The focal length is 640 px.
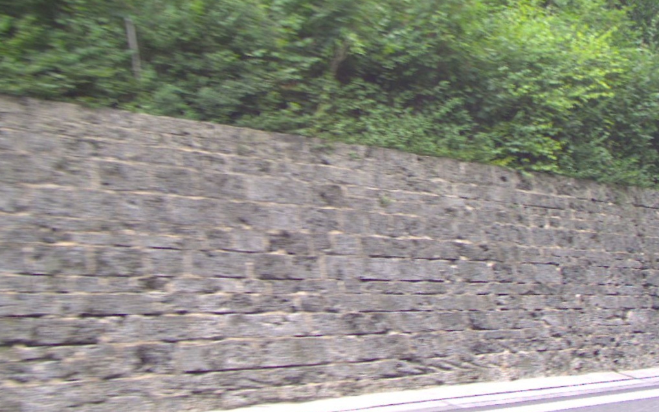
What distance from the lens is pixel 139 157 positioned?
677 cm

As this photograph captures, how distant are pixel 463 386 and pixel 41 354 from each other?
5047 mm

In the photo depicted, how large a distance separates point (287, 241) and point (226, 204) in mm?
812

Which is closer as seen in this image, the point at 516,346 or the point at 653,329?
the point at 516,346

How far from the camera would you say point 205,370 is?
640 centimetres

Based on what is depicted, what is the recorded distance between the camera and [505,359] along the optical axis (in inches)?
347

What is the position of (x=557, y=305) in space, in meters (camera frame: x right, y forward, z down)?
(3.46, 9.79, 1.47)

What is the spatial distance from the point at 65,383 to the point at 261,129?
362 cm

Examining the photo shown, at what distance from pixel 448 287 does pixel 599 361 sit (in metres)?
3.11

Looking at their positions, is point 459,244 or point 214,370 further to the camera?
point 459,244

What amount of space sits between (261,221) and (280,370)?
1.67 m

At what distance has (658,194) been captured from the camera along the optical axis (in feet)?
40.0

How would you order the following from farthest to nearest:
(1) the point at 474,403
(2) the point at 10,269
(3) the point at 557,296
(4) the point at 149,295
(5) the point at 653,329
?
(5) the point at 653,329 > (3) the point at 557,296 > (1) the point at 474,403 > (4) the point at 149,295 > (2) the point at 10,269

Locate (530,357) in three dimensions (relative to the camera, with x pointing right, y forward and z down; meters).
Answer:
(2.86, 9.06, 2.08)

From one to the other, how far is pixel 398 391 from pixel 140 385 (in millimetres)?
3124

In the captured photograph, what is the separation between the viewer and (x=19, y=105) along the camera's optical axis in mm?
6225

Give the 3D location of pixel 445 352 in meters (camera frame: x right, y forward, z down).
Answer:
(1.52, 8.27, 1.84)

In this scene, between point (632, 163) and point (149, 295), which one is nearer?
point (149, 295)

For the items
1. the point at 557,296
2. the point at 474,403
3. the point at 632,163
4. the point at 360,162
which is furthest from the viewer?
the point at 632,163

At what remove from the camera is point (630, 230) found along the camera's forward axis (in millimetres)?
11383

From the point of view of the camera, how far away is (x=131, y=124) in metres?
6.84

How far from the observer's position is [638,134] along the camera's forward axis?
11817mm

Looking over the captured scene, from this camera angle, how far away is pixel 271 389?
6.71 metres
